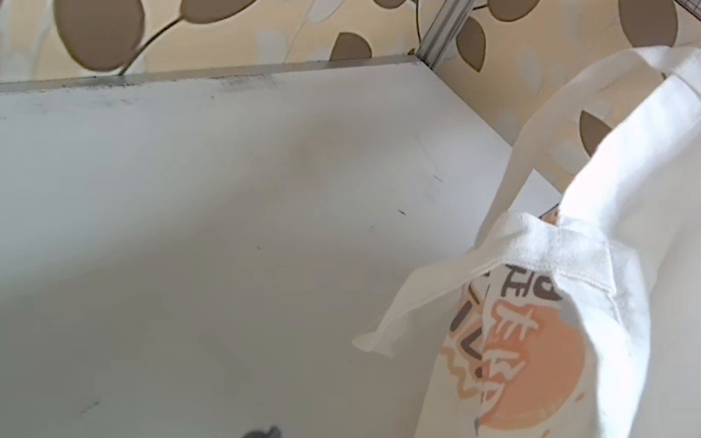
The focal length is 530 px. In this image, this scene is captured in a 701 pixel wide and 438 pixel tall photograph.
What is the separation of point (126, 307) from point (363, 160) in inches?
10.84

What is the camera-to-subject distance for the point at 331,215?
0.500m

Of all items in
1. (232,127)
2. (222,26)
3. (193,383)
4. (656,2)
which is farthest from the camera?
(656,2)

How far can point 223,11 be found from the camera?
0.560 m

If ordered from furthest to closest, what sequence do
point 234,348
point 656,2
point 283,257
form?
point 656,2
point 283,257
point 234,348

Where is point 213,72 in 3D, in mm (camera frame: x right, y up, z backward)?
(-129, 141, -579)

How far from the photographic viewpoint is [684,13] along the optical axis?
0.644 meters

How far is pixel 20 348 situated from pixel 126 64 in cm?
27.9

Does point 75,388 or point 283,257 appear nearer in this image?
point 75,388

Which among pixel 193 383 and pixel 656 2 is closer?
pixel 193 383

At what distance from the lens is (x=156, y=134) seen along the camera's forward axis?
47.9cm

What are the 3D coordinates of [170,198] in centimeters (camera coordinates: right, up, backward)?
(-12.4, 1.7, -44.1)

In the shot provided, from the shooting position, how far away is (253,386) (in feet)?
1.198

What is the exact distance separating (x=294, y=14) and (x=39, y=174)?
0.318m

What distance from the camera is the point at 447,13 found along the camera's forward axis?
2.788 feet

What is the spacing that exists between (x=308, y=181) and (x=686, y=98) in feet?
1.124

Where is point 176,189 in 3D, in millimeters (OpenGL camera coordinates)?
(-122, 24, -450)

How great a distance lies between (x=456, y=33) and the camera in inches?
34.48

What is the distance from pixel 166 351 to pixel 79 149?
164mm

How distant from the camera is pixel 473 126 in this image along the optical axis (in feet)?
2.508

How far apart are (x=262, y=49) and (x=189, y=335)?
362mm

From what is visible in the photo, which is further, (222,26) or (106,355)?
(222,26)

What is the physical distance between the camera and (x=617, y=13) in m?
0.702
